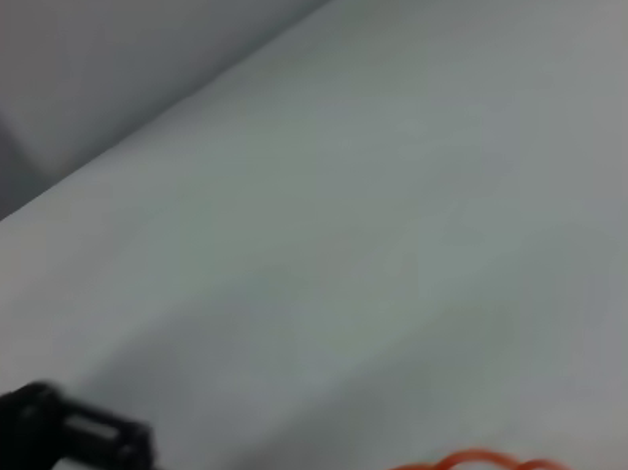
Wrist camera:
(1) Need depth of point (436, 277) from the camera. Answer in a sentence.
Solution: Along the camera's viewing axis, point (436, 277) is 46.6 centimeters out.
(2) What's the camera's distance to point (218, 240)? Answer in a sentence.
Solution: In camera coordinates, point (218, 240) has a depth of 58.6 centimeters.
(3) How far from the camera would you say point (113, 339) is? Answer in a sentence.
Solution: In this image, the depth of point (113, 339) is roughly 55.4 centimeters.
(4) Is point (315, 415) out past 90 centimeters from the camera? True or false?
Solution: False.
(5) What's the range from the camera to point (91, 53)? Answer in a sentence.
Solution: The z-distance from the camera to point (91, 53) is 74.9 centimeters.
